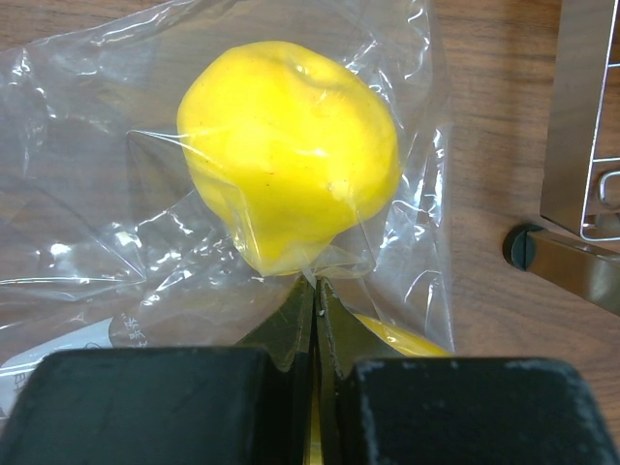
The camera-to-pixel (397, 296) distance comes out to 19cm.
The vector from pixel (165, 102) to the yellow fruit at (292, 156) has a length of 8cm.
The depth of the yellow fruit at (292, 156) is 12cm.
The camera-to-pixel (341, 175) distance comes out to 13cm.
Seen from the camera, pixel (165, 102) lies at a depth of 16cm.
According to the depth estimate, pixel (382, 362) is 3cm from the camera.
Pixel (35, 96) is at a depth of 16cm.
